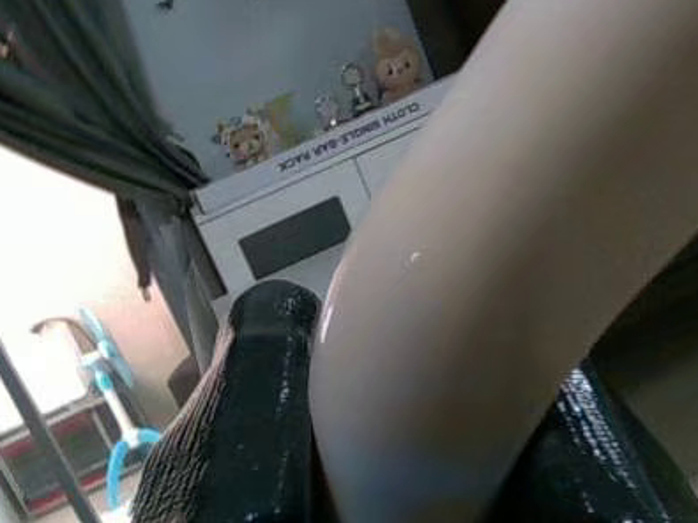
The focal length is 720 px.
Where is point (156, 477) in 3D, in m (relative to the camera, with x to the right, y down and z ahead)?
(-0.015, 0.017, 0.056)

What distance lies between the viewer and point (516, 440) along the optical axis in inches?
2.41

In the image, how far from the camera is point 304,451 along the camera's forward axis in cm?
5.7

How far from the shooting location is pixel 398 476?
0.061 metres

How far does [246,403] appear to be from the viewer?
0.182 ft

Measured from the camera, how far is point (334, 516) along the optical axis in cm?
6.3

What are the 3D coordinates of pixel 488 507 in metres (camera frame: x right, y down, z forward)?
(0.012, 0.022, 0.063)

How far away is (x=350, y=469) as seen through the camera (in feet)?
0.201

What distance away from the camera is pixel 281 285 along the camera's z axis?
3.45 inches

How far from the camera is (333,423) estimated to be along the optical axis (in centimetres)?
6.1

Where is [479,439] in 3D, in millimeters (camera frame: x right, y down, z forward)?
(11, 15, 60)

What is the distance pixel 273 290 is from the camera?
0.085 m
